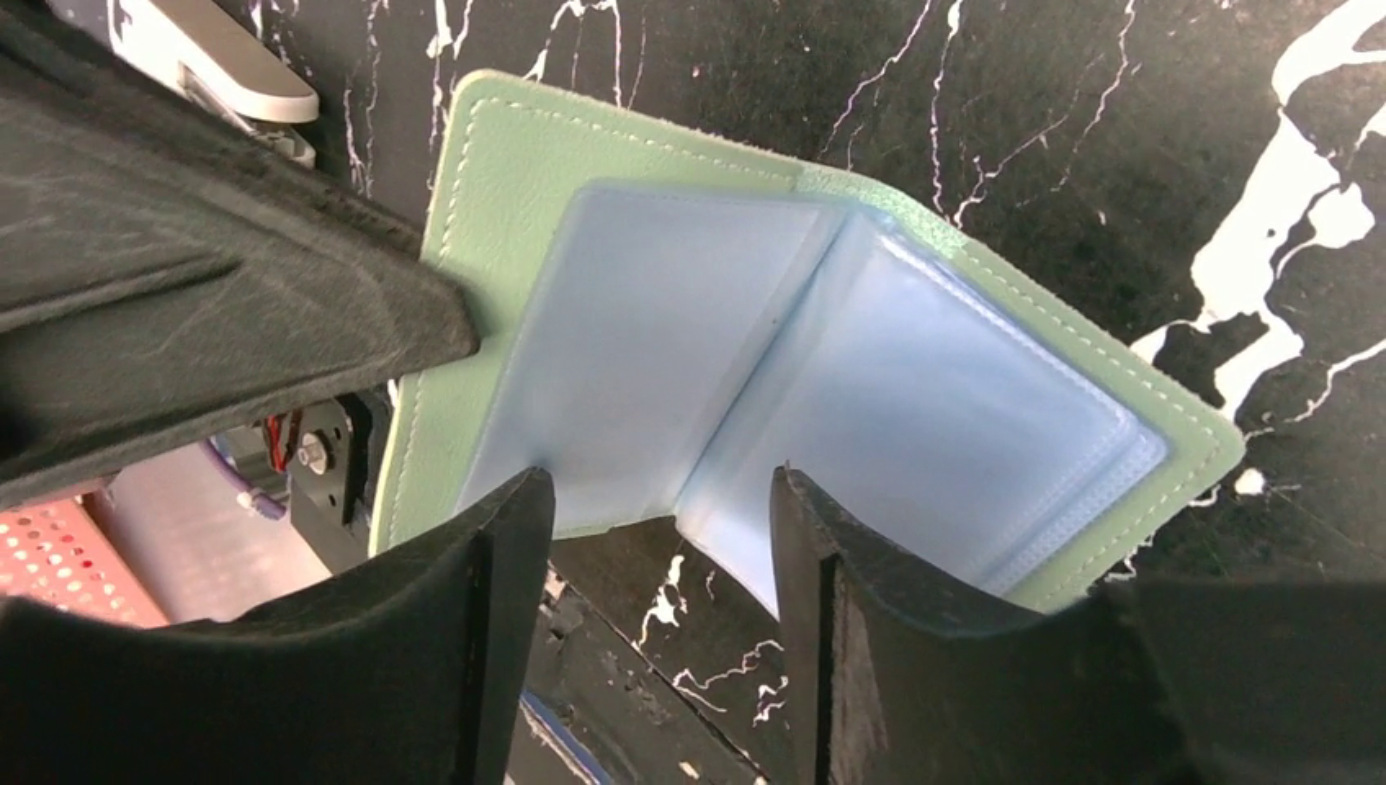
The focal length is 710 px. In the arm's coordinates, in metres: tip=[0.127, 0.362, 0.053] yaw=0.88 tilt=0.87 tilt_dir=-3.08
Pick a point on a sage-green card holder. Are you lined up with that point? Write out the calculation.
Sage-green card holder: at (742, 318)
Spot straight below the gripper: (720, 453)
Offset right in the picture ≈ 0.014 m
Offset up in the picture ≈ 0.035 m
Picture right, in the arm's axes = (cos(yaw), sin(yaw)) = (cos(0.88), sin(0.88)) = (0.637, 0.771)
Picture up, in the arm's axes = (-sin(yaw), cos(yaw)) = (-0.771, 0.637)
Move = offset right × picture right + offset up × picture up = 0.014 × (0.637, 0.771) + 0.035 × (-0.771, 0.637) = (-0.018, 0.033) m
Goal = tip + move = (0.127, 0.362) + (-0.018, 0.033) = (0.109, 0.395) m
Length of the move = √((-0.018)² + 0.033²) = 0.038 m
Lined up (within 0.02 m)? 0.038 ≥ 0.02, so no
